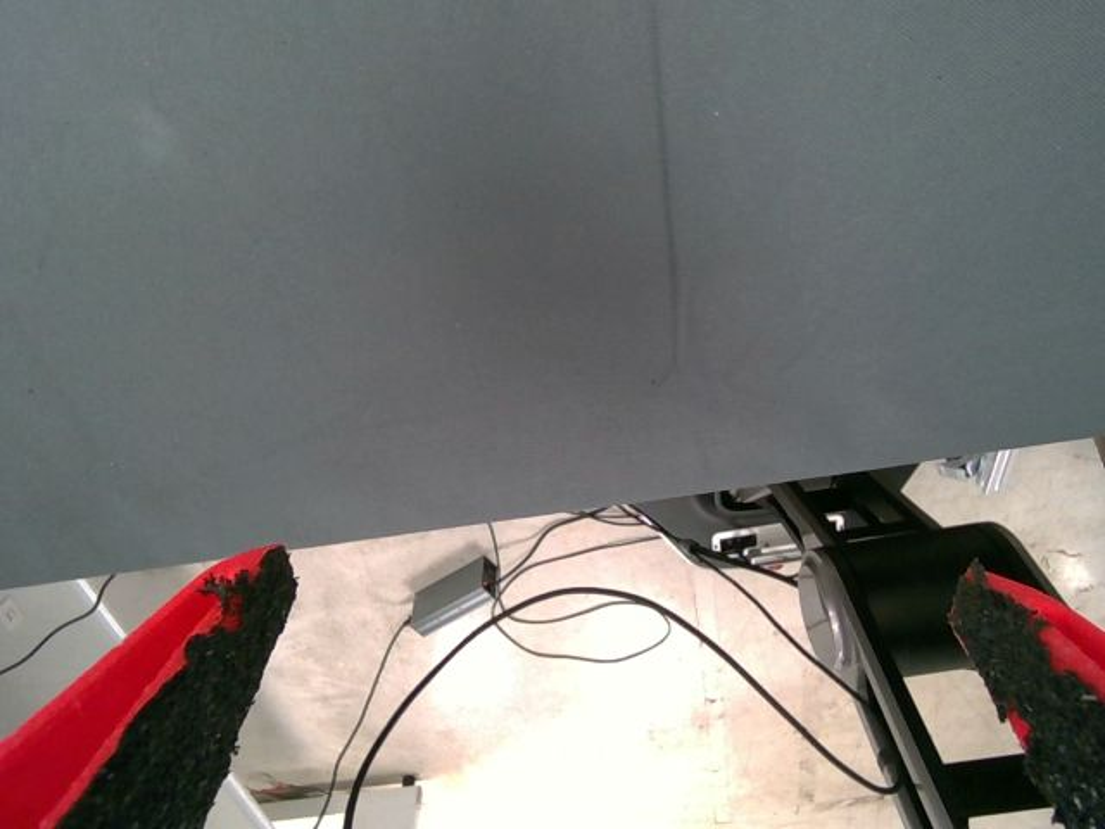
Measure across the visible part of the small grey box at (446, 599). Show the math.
True size: about 22.1 cm
Edge pixels: (411, 619), (496, 572)
Apparent size = sqrt((496 - 411)^2 + (619 - 572)^2) = 97 px
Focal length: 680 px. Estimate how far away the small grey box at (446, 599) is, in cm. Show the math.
Distance from the camera = focal length * true size / apparent size = 680 * 22.1 / 97 = 154.9 cm
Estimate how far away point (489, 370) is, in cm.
28.2
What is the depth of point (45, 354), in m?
0.27
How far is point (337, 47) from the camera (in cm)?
21.6
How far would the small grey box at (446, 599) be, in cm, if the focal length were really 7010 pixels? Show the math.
Distance from the camera = focal length * true size / apparent size = 7010 * 22.1 / 97 = 1597.1 cm
